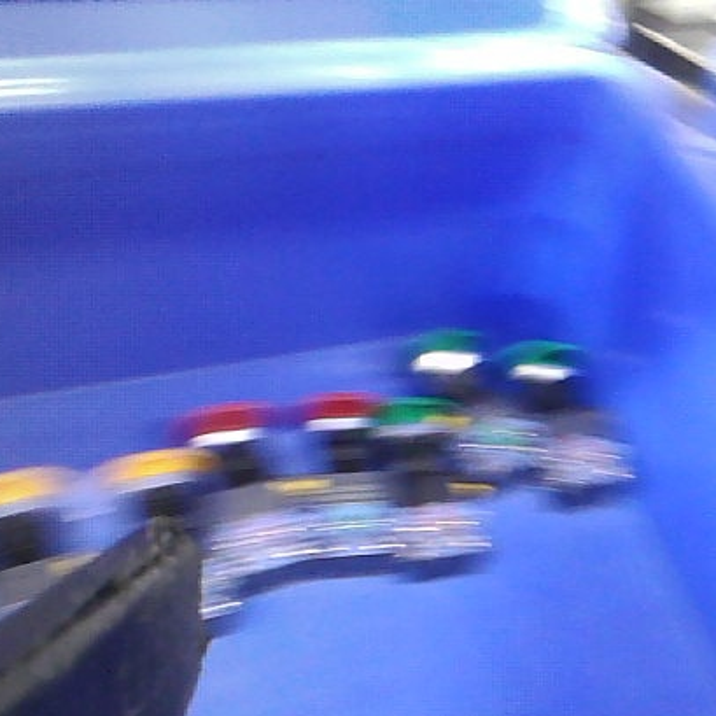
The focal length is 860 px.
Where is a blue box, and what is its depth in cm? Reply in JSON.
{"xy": [154, 235], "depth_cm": 33.8}
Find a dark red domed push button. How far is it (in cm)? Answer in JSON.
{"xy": [228, 429], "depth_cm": 36.9}
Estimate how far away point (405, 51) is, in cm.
33.5
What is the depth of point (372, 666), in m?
0.358
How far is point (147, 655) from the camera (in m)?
0.090
